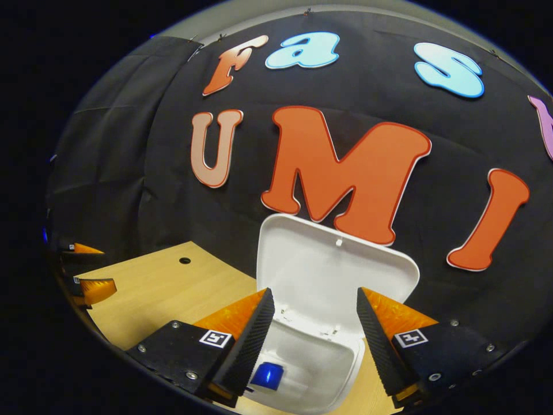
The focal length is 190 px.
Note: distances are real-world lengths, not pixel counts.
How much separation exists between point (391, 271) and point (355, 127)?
294mm

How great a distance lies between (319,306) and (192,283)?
0.549 m

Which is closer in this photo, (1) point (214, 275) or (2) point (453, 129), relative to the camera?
(2) point (453, 129)

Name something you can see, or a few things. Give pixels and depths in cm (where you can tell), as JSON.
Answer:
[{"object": "bin", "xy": [318, 374]}, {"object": "lid", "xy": [336, 265], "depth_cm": 17.8}]

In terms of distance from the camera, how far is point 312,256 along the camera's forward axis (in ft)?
0.633

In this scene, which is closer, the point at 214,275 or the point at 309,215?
the point at 309,215

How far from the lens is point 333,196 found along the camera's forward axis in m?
0.364

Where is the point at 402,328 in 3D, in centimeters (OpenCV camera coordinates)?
(6.5, 7.7, 6.2)

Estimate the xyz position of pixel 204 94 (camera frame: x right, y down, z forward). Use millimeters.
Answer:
(-296, -462, 518)

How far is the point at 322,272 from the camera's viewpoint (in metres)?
0.191

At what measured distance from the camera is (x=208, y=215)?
65.6 cm

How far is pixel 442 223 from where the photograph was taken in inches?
9.85

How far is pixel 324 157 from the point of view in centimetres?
34.9

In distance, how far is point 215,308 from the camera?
0.489 metres

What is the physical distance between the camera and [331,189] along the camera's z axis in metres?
0.361

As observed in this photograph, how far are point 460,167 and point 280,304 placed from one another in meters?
0.420

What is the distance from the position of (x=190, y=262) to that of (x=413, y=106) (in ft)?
2.963

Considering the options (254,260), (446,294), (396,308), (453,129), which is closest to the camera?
(396,308)
